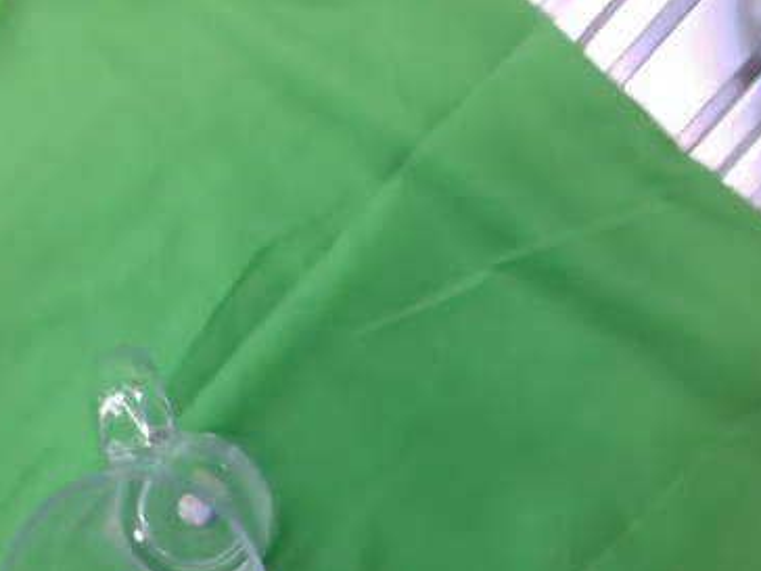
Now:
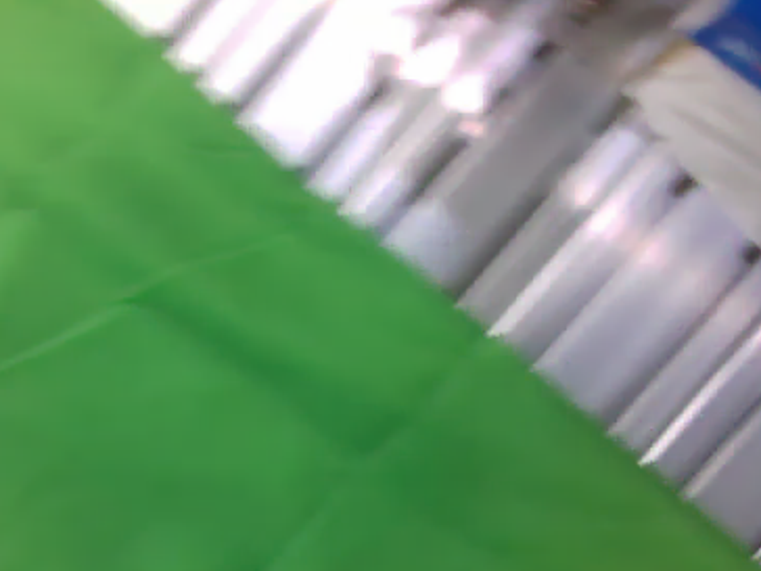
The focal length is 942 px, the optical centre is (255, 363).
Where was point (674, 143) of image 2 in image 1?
out of view
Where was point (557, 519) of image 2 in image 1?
out of view
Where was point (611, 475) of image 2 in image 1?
out of view
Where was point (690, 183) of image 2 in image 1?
out of view
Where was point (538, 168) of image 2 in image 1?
out of view
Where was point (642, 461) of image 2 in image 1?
out of view
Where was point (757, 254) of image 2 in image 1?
out of view
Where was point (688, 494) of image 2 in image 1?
out of view
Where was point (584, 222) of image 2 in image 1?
out of view
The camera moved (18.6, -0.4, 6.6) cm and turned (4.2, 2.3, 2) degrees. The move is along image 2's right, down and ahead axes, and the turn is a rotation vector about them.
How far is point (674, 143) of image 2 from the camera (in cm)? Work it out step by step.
Match in image 1: out of view, so can't triangulate
Depth ≈ 33.5 cm
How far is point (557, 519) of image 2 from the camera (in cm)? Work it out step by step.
Match in image 1: out of view, so can't triangulate
Depth ≈ 33.6 cm
